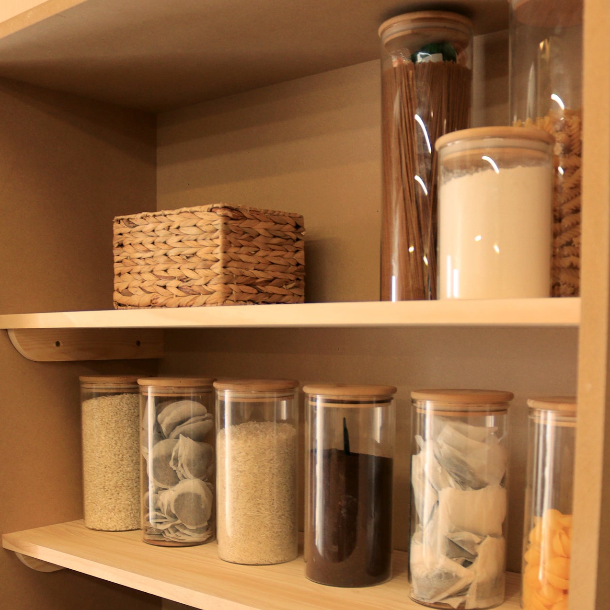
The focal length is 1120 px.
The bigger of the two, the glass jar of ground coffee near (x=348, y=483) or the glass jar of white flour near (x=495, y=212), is the glass jar of ground coffee.
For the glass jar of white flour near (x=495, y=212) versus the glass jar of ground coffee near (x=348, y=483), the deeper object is the glass jar of ground coffee.
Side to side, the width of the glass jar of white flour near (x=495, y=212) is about 95 millimetres.
